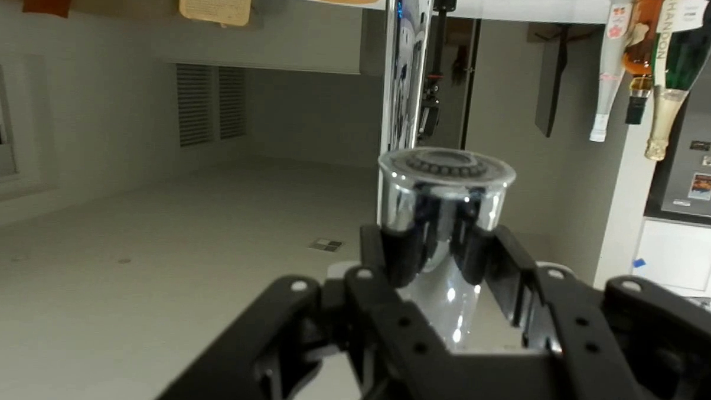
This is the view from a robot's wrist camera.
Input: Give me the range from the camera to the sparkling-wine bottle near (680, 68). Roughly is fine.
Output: 79 centimeters
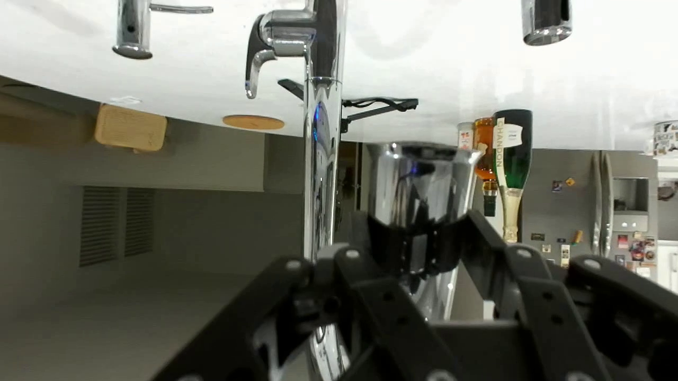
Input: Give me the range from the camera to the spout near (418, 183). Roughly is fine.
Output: 14 centimeters
